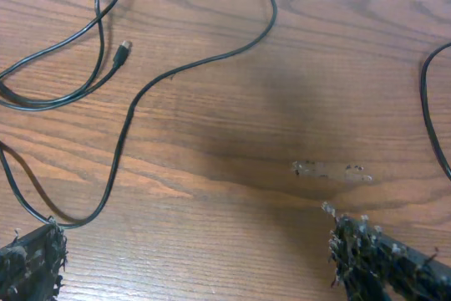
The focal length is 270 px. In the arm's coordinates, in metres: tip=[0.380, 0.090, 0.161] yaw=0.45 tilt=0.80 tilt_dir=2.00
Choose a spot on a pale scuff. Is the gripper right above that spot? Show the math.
Pale scuff: at (326, 170)
Spot straight below the gripper: (187, 252)
Offset right in the picture ≈ 0.142 m
Offset up in the picture ≈ 0.079 m
Picture right, in the arm's axes = (cos(yaw), sin(yaw)) = (cos(0.45), sin(0.45)) = (0.900, 0.435)
Picture up, in the arm's axes = (-sin(yaw), cos(yaw)) = (-0.435, 0.900)
Move = offset right × picture right + offset up × picture up = 0.142 × (0.900, 0.435) + 0.079 × (-0.435, 0.900) = (0.093, 0.133) m
Goal = tip + move = (0.380, 0.090) + (0.093, 0.133) = (0.473, 0.223) m
Distance to move = √(0.093² + 0.133²) = 0.162 m
Lined up (within 0.02 m)? 0.162 ≥ 0.02, so no
